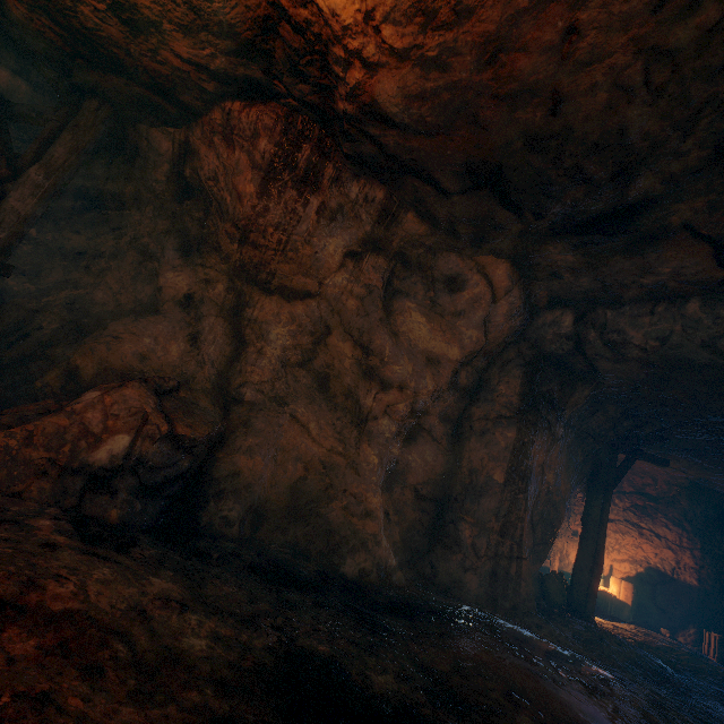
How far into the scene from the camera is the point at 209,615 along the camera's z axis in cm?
229

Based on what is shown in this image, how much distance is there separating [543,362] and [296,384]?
15.4 ft

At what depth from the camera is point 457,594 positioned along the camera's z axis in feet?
18.9

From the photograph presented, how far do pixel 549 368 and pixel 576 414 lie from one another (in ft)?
6.45

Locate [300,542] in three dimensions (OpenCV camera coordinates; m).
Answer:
(-0.77, 2.26, 4.53)

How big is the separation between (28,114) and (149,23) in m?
2.96

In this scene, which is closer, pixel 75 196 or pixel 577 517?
pixel 75 196

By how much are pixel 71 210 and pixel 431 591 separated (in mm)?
9140

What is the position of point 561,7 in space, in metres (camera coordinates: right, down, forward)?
(1.40, -2.49, 2.54)

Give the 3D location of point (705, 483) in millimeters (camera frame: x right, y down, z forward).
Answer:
(10396, 3682, 10961)

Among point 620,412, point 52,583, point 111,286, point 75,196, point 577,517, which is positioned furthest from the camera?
point 577,517

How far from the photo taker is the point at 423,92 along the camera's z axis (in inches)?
130

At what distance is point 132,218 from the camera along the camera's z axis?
5703 mm

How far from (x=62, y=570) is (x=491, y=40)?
4.64 m

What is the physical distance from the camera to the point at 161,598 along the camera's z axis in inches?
87.1

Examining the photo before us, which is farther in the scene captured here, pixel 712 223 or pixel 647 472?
pixel 647 472

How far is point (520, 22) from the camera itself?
2.66m

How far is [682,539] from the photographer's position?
11.2 meters

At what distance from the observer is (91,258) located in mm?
6184

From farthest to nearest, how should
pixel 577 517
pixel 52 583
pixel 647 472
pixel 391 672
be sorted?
pixel 577 517, pixel 647 472, pixel 391 672, pixel 52 583

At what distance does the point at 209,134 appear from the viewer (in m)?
4.78

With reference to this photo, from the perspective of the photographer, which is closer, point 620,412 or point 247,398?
point 247,398

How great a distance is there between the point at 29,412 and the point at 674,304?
326 inches
